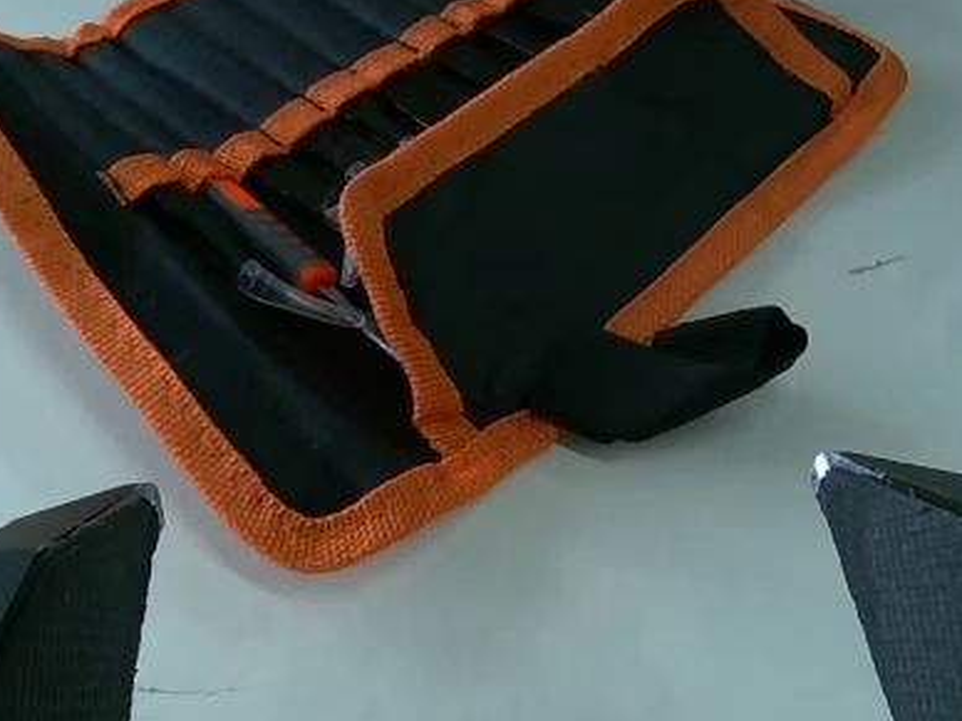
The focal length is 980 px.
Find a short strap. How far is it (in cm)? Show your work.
Location: (692, 358)
Endpoints: (526, 402), (798, 359)
Span in the image = √((798 - 526)² + (402 - 359)²) = 275 px
Real span ≈ 5.1 cm
Distance = focal length · real span / span in the image = 980 · 5.1 / 275 = 18.2 cm
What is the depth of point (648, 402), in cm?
17.8
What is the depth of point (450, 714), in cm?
15.6
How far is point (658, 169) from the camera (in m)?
0.217
